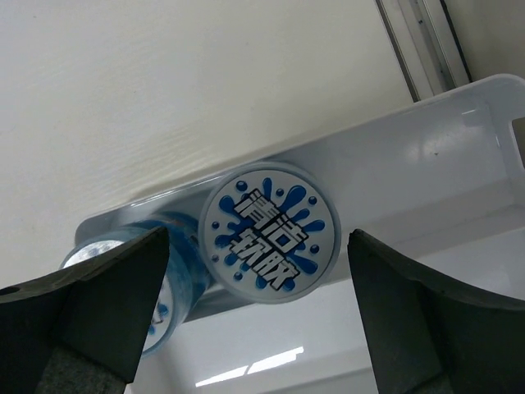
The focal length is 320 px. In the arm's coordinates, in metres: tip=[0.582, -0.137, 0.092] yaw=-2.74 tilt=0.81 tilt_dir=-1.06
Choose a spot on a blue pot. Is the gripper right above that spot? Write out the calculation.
Blue pot: at (268, 231)
Spot straight below the gripper: (257, 236)
Gap right in the picture ≈ 0.006 m
Gap up in the picture ≈ 0.004 m
Picture right, in the arm's axes = (cos(yaw), sin(yaw)) = (cos(-2.74), sin(-2.74)) = (-0.920, -0.391)
Picture up, in the arm's axes = (-sin(yaw), cos(yaw)) = (0.391, -0.920)
Move = gap right × picture right + gap up × picture up = 0.006 × (-0.920, -0.391) + 0.004 × (0.391, -0.920) = (-0.004, -0.006) m
Goal = tip + move = (0.582, -0.137) + (-0.004, -0.006) = (0.578, -0.143) m
Distance to move = √((-0.004)² + (-0.006)²) = 0.007 m
Lined up (within 0.02 m)? 0.007 < 0.02, so yes
